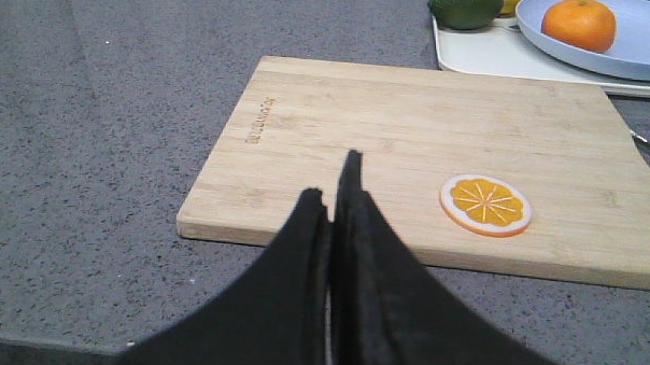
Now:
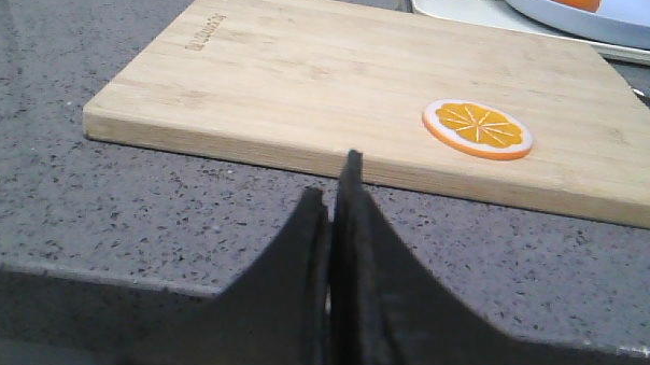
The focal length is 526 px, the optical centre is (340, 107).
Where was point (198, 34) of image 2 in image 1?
[254, 125]
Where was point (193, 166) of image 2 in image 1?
hidden
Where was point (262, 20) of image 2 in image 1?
[304, 100]
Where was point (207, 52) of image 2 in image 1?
[263, 144]
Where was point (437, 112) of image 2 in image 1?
[451, 191]
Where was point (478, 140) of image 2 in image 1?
[484, 219]
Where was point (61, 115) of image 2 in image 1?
[159, 216]
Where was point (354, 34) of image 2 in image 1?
[383, 105]
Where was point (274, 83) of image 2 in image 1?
[318, 172]
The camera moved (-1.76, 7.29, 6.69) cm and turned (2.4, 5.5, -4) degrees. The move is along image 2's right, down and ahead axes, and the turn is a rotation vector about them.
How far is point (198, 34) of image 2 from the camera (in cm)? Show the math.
Match in image 1: (254, 125)
Lens distortion: small
With the camera's turn undone = (254, 125) rotated by (-2.4, -5.5, 4) degrees = (199, 140)
Parallax in y = 140 − 34 = 106 px
Pixels from centre = 140 − 107 = 33 px
Depth = (focal length × move down − pixels from centre × move ahead) ÷ parallax = (526 × 7.29 − 33 × 6.69) ÷ 106 = (3834.54 − 220.77) ÷ 106 = 3613.77 ÷ 106 = 34.1 cm
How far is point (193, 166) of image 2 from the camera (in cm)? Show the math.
Match in image 1: hidden, so can't triangulate
Depth by eye ≈ 24.7 cm
